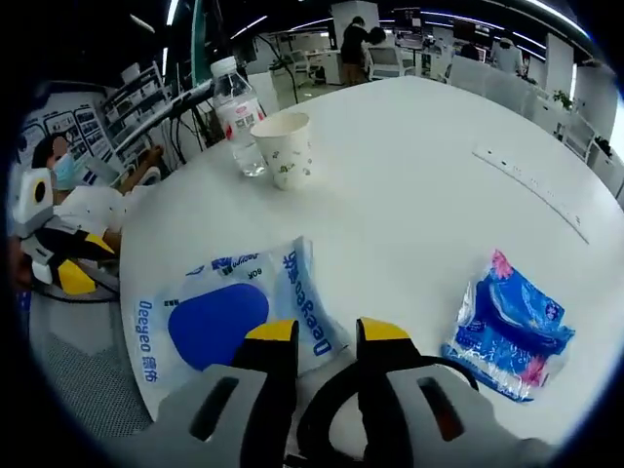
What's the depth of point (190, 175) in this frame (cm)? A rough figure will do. ~34 cm
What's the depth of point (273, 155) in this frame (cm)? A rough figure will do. ~21 cm
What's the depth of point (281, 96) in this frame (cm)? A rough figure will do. ~322 cm
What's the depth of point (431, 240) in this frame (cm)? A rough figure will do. ~18 cm
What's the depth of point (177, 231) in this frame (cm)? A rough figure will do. ~24 cm
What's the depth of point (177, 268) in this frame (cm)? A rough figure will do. ~20 cm
